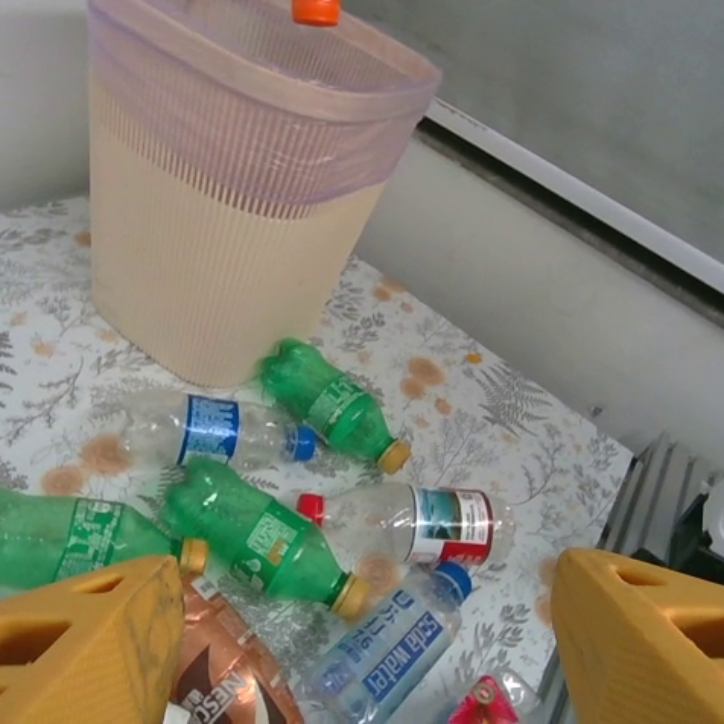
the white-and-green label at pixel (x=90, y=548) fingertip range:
325 millimetres
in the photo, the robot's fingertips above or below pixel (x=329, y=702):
above
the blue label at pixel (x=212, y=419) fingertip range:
395 millimetres
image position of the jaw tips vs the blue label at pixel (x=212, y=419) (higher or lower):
lower
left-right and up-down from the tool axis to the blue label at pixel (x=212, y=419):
118 millimetres left, then 172 millimetres down
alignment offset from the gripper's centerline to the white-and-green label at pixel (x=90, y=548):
166 millimetres left, then 188 millimetres down
